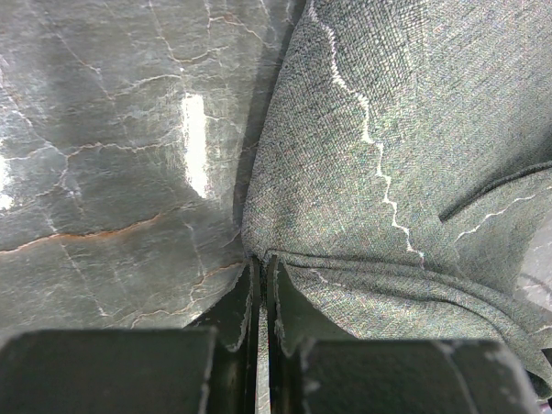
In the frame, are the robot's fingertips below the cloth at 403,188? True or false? True
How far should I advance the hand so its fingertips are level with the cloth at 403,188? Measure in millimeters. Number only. 40
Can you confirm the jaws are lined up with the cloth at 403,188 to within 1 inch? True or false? False
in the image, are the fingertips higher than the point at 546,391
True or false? True
